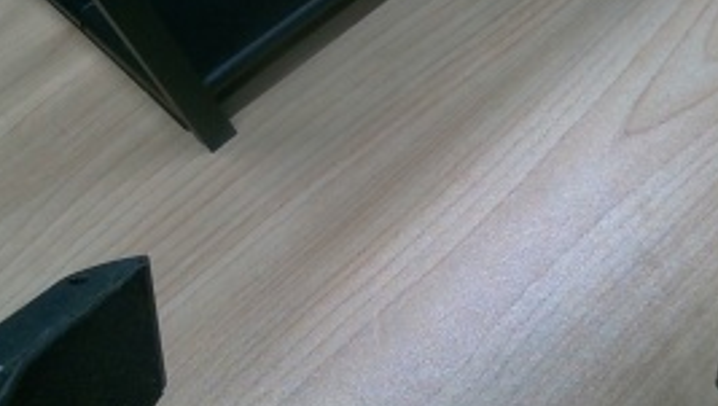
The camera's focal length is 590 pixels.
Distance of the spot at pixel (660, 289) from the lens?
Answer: 3.3in.
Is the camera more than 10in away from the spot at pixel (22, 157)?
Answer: No.
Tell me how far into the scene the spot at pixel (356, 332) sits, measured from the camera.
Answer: 3.8in.
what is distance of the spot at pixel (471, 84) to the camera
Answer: 5.0in.
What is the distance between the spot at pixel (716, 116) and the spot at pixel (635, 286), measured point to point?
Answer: 1.5in.
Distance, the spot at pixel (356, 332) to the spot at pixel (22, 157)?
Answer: 4.6in.
